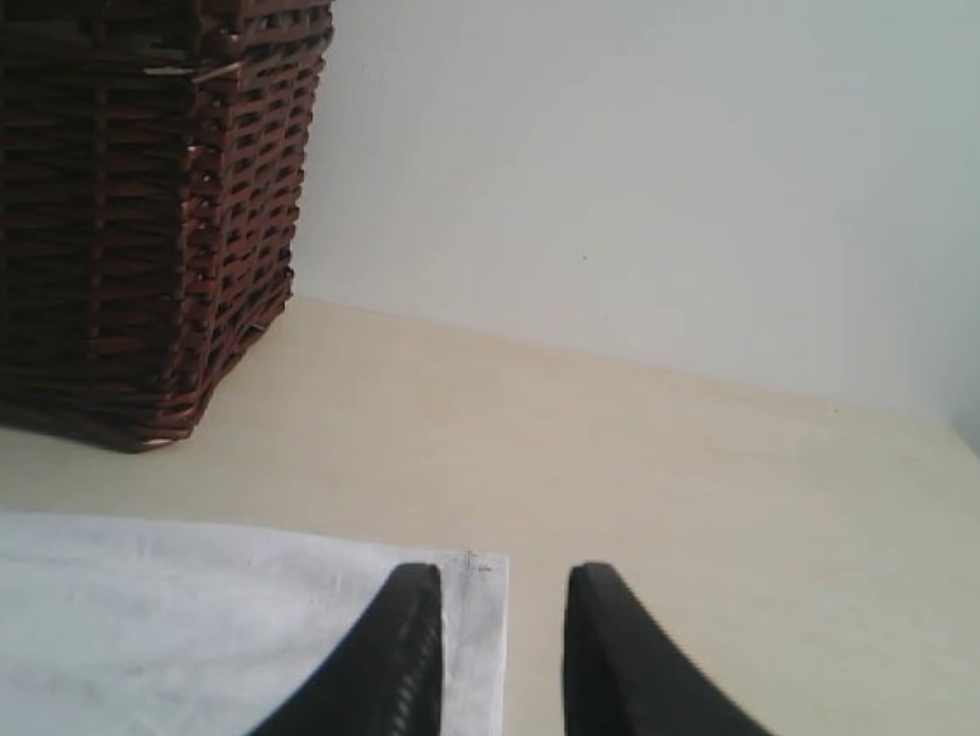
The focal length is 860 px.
- lateral offset of the basket at (103, 210) from the gripper fingers?
1: left 17.9 centimetres
2: right 17.9 centimetres
- 1
- In the end effector frame, what up/down move lines me up with the basket at (103, 210)?
- up 0.8 centimetres
- After going 10 centimetres forward, am I still short of the basket at (103, 210)?
1: No
2: Yes
- 2
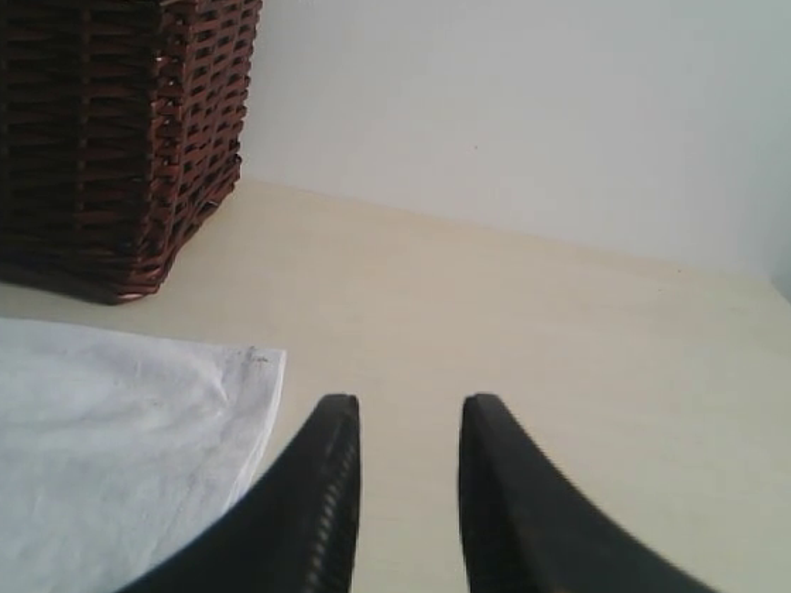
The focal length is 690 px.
- lateral offset of the basket at (86, 109) from the gripper fingers?
1: left 17.9 centimetres
2: right 17.9 centimetres
- 1
- In the end effector frame, what up/down move lines me up with the basket at (86, 109)?
- up 0.8 centimetres
- After going 65 centimetres forward, am I still short of the basket at (86, 109)?
1: No
2: Yes
- 1
